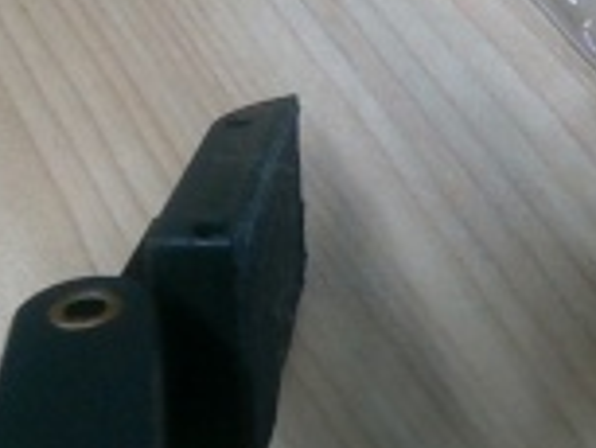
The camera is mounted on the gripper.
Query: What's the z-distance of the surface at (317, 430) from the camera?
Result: roughly 0.105 m
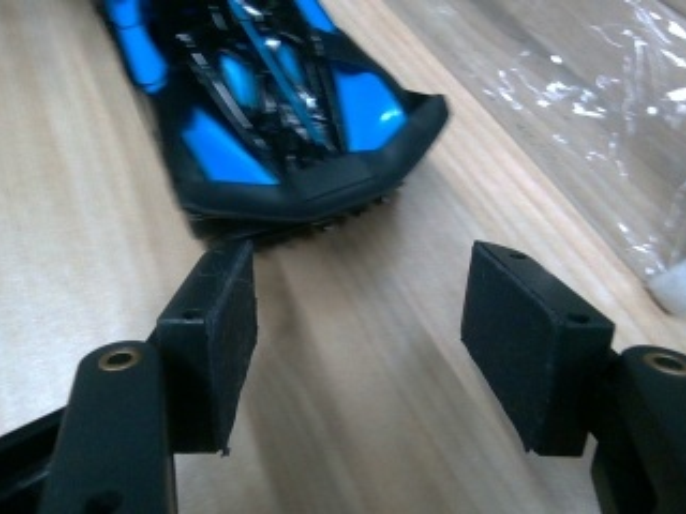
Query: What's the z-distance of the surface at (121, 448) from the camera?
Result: roughly 0.048 m
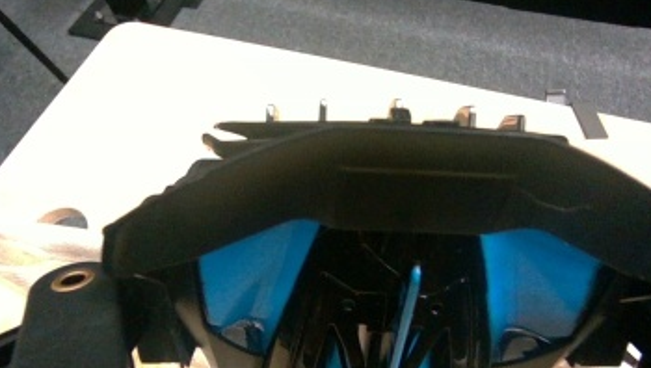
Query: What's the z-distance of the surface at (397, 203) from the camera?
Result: roughly 0.054 m
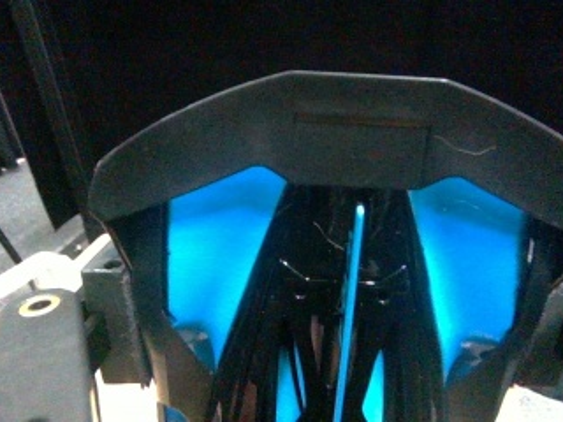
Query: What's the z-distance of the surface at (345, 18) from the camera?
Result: roughly 1.043 m
